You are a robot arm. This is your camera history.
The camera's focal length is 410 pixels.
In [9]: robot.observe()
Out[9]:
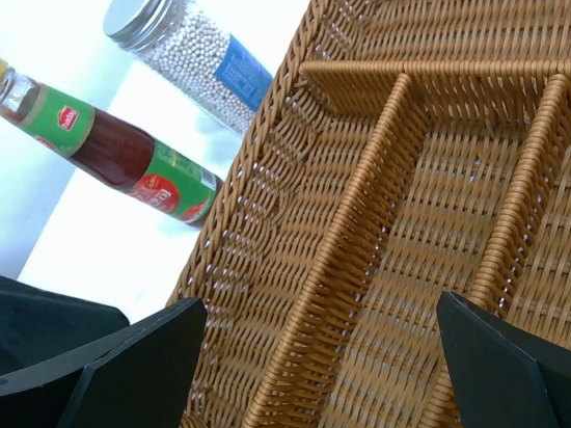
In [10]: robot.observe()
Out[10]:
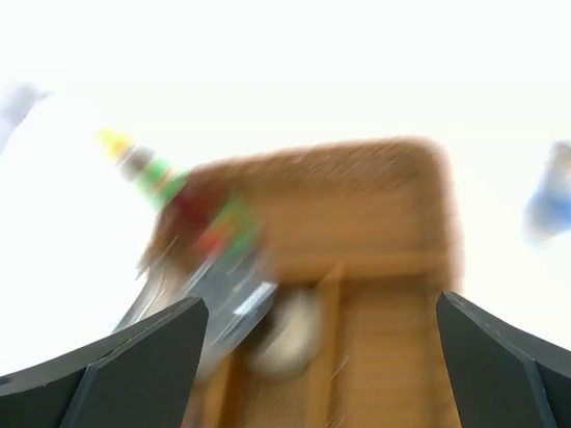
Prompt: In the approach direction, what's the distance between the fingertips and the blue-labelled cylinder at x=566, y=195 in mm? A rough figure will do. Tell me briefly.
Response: The blue-labelled cylinder at x=566, y=195: 127 mm.

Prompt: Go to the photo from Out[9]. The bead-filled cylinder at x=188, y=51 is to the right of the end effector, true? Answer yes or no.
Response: No

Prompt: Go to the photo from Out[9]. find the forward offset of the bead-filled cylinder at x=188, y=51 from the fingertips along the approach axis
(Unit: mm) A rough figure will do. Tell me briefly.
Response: About 197 mm along the axis.

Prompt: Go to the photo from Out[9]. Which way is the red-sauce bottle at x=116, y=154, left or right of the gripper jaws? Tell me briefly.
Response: Left, no doubt.

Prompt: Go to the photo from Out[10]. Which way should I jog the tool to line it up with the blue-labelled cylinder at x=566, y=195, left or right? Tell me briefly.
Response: The blue-labelled cylinder at x=566, y=195? right.

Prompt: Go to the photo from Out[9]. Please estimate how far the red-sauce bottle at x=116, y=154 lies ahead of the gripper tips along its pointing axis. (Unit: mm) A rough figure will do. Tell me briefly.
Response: Estimated 164 mm.

